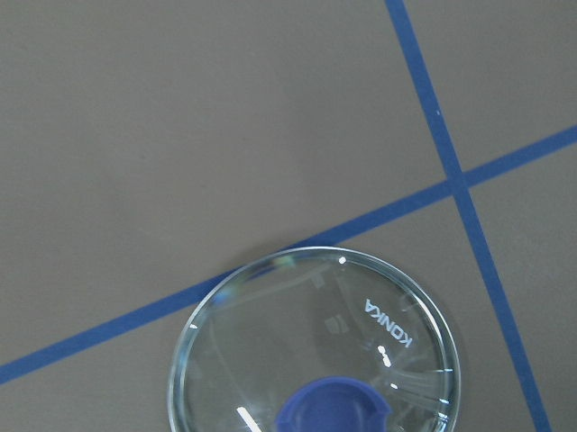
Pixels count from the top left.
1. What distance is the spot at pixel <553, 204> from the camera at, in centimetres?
26.1 centimetres
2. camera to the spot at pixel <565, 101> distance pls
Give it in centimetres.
25.5 centimetres
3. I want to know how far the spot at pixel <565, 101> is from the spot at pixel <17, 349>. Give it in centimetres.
35.7 centimetres
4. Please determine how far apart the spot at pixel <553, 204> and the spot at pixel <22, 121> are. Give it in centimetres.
31.5 centimetres
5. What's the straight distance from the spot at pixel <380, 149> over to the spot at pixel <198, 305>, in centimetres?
14.1 centimetres
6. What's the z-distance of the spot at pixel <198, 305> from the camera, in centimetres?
24.6 centimetres
